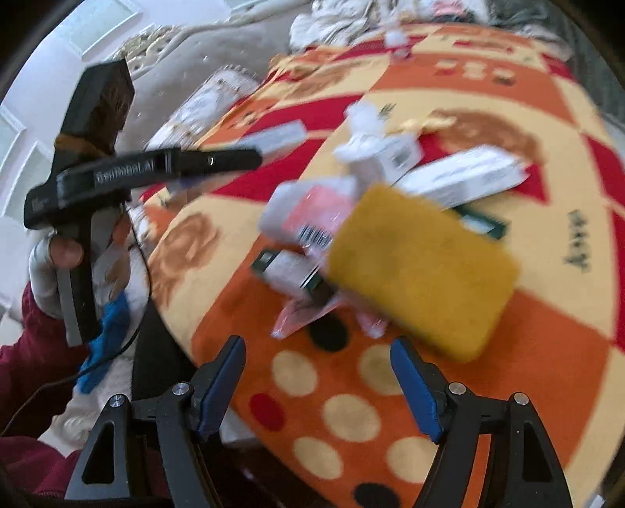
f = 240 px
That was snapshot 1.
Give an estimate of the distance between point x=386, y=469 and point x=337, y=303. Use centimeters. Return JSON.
{"answer_cm": 12.6}
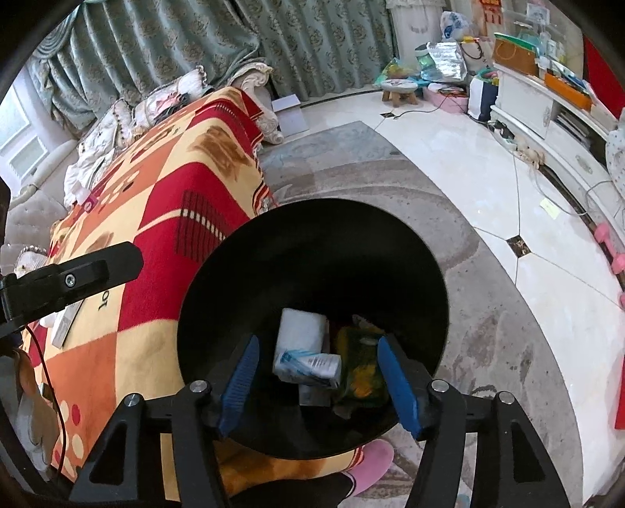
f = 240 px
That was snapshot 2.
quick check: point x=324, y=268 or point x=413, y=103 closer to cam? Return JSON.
{"answer": "point x=324, y=268"}
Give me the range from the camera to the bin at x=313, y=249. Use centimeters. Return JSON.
{"answer_cm": 24.8}
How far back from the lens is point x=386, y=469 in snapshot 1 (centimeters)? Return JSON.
{"answer_cm": 11.7}
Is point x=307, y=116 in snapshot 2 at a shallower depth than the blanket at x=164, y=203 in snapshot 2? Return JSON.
{"answer": false}
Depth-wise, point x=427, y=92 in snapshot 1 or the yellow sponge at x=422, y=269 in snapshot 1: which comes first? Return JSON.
{"answer": "yellow sponge at x=422, y=269 in snapshot 1"}
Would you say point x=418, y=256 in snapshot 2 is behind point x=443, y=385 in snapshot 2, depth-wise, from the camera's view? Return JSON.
{"answer": true}
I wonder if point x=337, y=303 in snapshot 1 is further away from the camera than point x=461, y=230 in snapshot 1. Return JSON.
{"answer": true}
